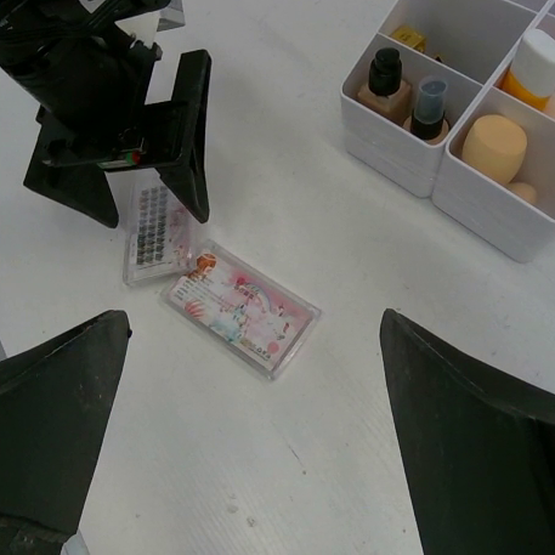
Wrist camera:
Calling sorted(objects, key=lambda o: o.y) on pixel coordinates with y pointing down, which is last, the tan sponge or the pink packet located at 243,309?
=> the pink packet
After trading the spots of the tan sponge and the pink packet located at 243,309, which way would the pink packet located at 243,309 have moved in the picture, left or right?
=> right
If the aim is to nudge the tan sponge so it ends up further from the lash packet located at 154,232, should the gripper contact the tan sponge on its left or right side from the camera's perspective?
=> left
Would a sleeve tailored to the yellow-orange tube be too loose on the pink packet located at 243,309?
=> no
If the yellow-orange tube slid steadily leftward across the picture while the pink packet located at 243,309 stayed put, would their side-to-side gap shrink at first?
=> yes
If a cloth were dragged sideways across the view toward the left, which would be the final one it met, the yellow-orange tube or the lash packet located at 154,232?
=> the lash packet
